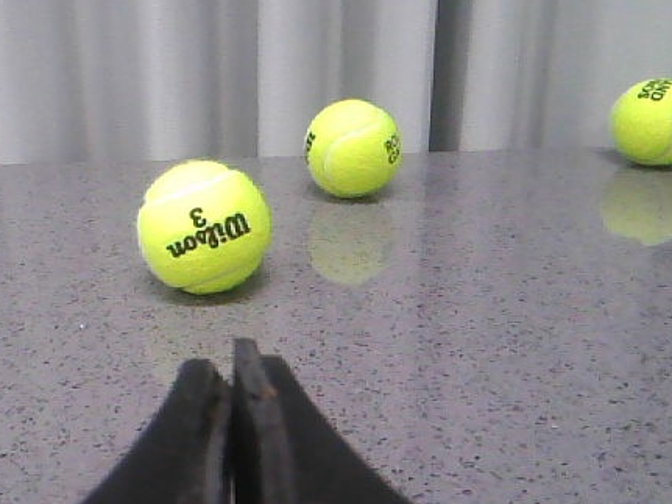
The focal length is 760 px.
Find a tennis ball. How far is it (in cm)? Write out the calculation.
Position in the image: (205, 225)
Edge pixels: (137, 227), (270, 227)
Apparent size = 270 - 137 = 133 px
Physical size ≈ 6.6 cm
Depth = focal length × physical size / apparent size = 760 × 6.6 / 133 = 37.7 cm
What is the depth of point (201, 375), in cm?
11.3
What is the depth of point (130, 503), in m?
0.077
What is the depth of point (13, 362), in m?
0.336
